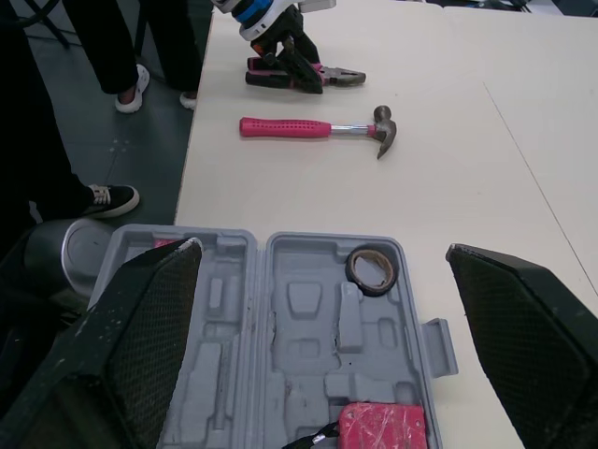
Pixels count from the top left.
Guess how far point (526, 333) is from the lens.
6.9 centimetres.
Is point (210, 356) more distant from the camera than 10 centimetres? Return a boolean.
True
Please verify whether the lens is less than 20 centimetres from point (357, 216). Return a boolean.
False
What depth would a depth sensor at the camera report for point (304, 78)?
44.4 centimetres.
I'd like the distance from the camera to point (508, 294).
7.4 centimetres.
